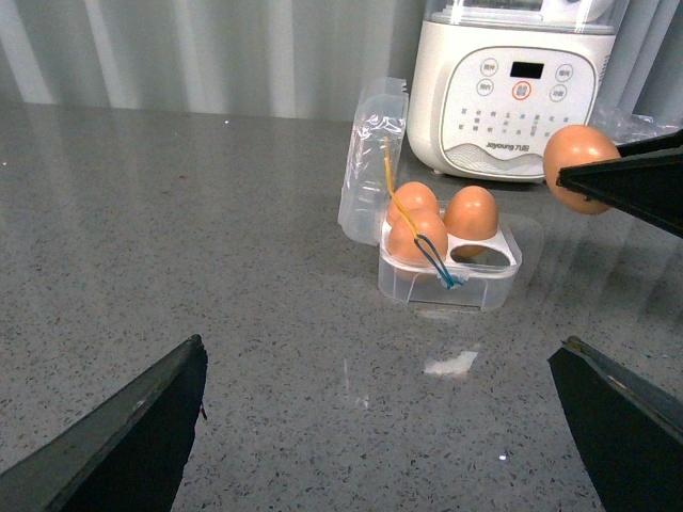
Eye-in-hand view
With respect to the gripper tips, the lateral displacement of the smooth orange-brown egg at (577,144) is 13 cm right.
For the fingertips to be even with the smooth orange-brown egg at (577,144), the arm must advance 17 cm.
